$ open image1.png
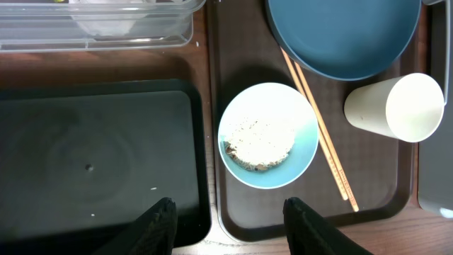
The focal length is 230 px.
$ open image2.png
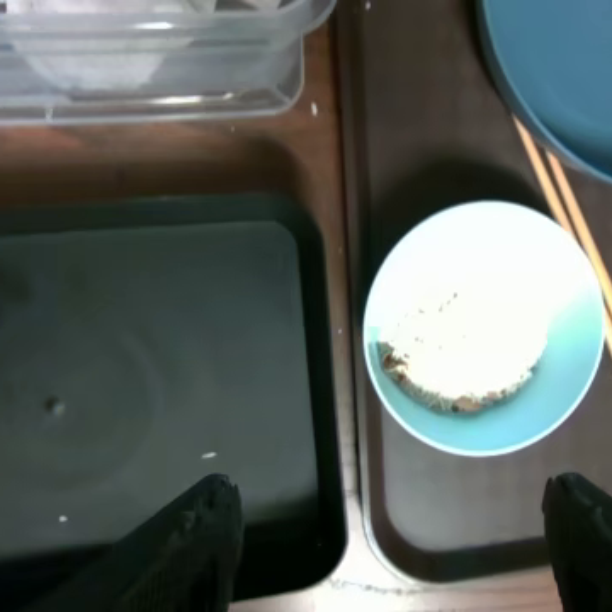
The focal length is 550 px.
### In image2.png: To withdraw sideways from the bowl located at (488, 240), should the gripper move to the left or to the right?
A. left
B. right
A

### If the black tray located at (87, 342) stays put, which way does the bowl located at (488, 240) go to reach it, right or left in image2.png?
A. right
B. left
B

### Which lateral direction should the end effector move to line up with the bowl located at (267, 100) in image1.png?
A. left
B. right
B

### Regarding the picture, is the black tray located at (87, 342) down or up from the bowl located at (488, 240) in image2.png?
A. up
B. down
B

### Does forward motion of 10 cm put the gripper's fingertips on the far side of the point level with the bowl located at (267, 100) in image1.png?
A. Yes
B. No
B

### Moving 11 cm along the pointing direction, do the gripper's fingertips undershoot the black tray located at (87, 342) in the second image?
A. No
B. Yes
B

